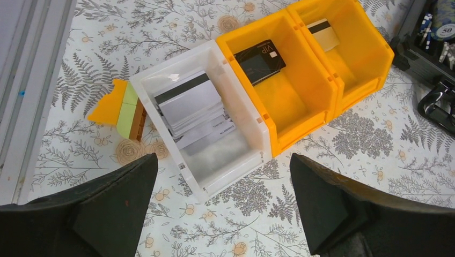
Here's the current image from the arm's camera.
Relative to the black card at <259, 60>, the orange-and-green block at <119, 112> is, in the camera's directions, 0.198 m left, 0.088 m down and 0.060 m back.
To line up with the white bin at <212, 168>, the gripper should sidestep left.
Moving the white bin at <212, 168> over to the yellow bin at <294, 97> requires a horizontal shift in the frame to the right.
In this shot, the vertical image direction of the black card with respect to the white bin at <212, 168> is up.
